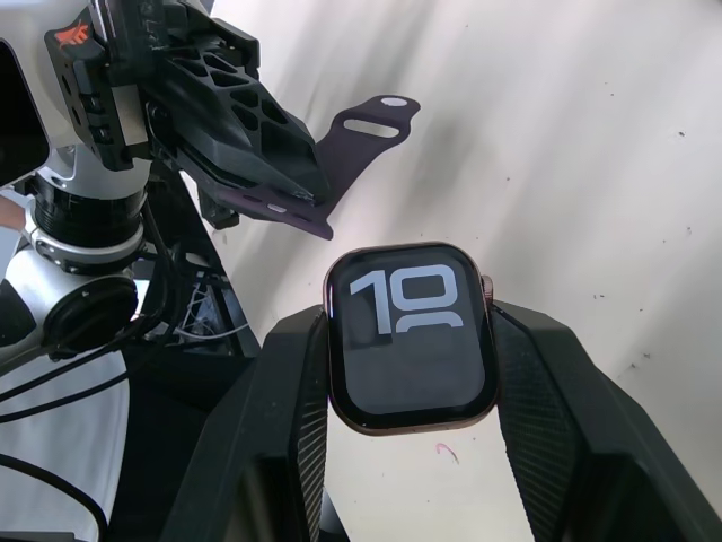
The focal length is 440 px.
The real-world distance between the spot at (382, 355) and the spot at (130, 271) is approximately twenty-eight centimetres.
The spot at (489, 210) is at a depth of seventeen centimetres.
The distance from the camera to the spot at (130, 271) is thirty-two centimetres.
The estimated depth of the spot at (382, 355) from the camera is nine centimetres.
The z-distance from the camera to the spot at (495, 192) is seventeen centimetres.
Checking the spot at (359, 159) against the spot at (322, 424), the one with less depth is the spot at (322, 424).
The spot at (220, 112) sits twelve centimetres from the camera.
